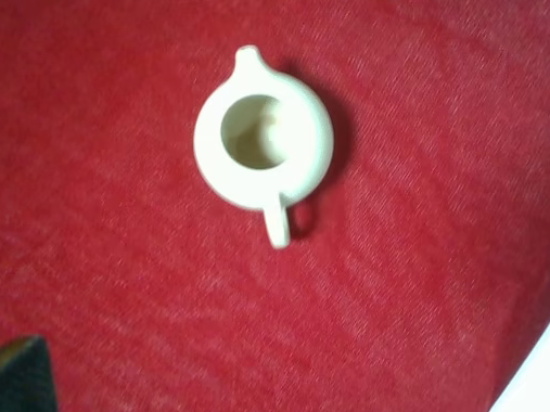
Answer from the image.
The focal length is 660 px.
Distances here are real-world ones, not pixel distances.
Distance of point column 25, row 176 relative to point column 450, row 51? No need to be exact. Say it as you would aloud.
three hundred ten millimetres
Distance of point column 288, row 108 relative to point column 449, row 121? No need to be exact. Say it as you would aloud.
one hundred eighteen millimetres
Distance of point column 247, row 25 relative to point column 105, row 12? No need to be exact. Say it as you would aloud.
one hundred three millimetres
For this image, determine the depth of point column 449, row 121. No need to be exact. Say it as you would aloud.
four hundred fifty-three millimetres
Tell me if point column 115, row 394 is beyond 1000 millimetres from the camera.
no
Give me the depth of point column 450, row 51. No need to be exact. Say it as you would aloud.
four hundred fifty-eight millimetres
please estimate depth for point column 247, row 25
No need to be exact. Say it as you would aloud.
four hundred seventy-one millimetres
